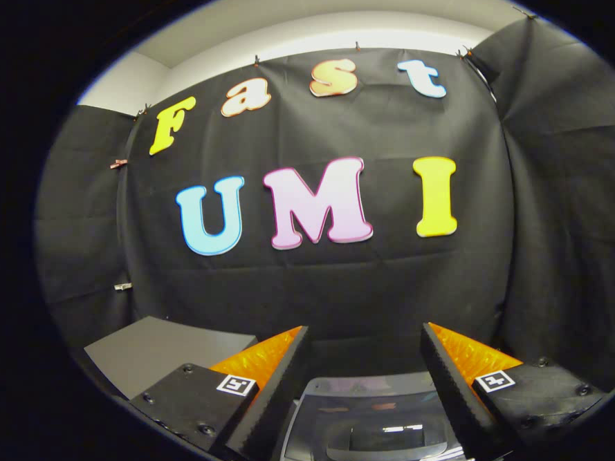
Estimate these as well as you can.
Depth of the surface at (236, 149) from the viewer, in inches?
32.2in from the camera.

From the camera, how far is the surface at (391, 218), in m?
0.704m from the camera.

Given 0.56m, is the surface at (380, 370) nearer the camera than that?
No.

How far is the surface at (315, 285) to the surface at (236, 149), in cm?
Somewhere around 66.2cm.

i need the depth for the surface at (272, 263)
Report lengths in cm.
It's roughly 80.0cm from the lens.

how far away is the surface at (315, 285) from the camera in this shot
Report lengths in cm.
Maybe 76.3cm.

